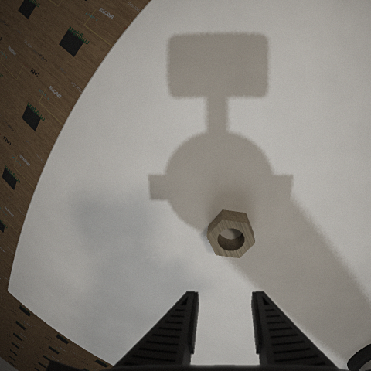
Operator: Need depth of the nut located at [230, 244] from the camera. (Unit: m) Tell me briefly.
Robot: 0.190 meters.
Operator: Measure how far the point at [253, 277] and the nut located at [230, 244] are from each other. (Unit: m) Tell me briefly.
Robot: ~0.049 meters
Operator: What's the difference between how far the point at [6, 27] is and how far the point at [297, 169] is from the camera? (Unit: m) Answer in a sentence.
Robot: The point at [6, 27] is farther by 0.666 meters.
Operator: How far apart are the point at [297, 169] and the point at [6, 27] in real space, point to point? (Unit: m) Tell me briefly.
Robot: Estimated: 1.419 meters.
